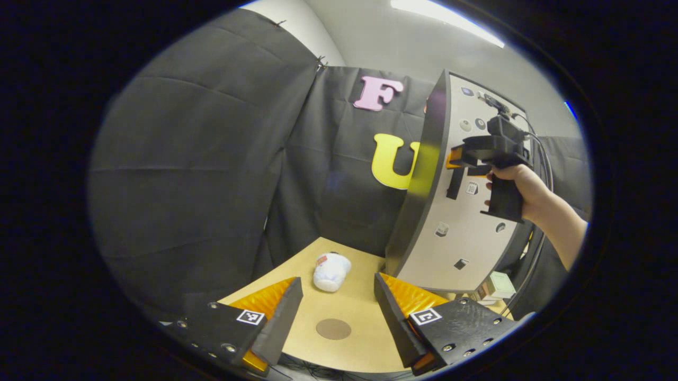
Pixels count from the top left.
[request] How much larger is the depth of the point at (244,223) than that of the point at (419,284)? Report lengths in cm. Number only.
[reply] 37.4
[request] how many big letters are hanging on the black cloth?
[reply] there are two big letters on the cloth.
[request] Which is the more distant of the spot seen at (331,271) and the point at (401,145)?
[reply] point at (401,145)
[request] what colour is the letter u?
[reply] bright yellow
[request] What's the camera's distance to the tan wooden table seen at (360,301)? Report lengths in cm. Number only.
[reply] 48.7
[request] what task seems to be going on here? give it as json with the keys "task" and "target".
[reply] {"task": "reaching toward an object on the table with a gripper, probably to pick it up", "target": "rounded white object"}
